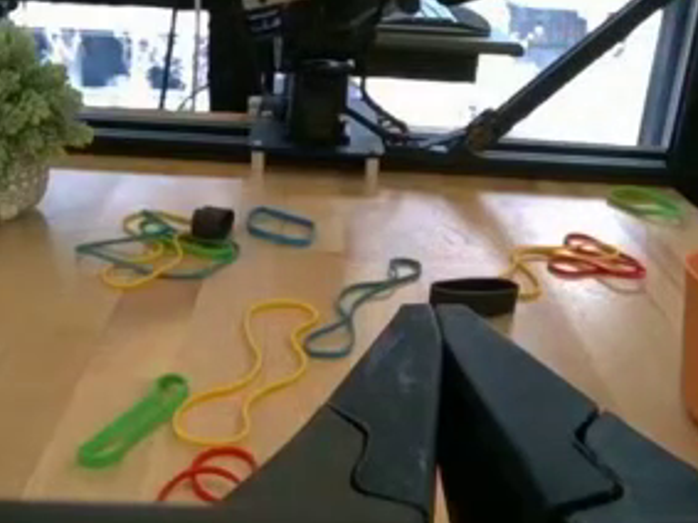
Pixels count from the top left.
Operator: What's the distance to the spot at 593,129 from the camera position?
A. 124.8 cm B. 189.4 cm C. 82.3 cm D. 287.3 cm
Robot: C
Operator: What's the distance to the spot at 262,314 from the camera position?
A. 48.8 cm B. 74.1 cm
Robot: A
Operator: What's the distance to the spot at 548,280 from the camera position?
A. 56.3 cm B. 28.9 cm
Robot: A
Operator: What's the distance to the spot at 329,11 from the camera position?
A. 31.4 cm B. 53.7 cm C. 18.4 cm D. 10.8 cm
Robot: B
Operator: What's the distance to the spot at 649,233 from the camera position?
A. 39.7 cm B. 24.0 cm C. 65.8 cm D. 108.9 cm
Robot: C
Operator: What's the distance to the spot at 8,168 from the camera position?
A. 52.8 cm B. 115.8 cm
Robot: A
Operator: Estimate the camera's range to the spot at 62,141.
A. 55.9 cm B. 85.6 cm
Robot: A
